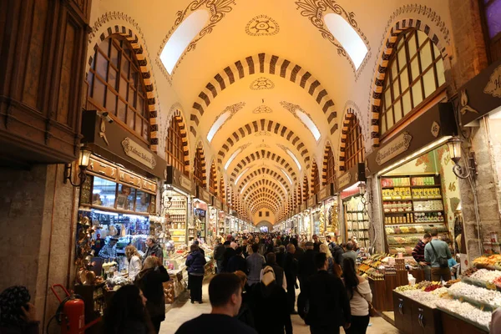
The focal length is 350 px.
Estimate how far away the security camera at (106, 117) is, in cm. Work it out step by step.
Edges: (97, 112), (114, 120)
Actual size ≈ 25.1 cm
Size in the image = sqrt((114 - 97)^2 + (120 - 112)^2) = 19 px
Depth = focal length * actual size / size in the image = 350 * 25.1 / 19 = 462.4 cm
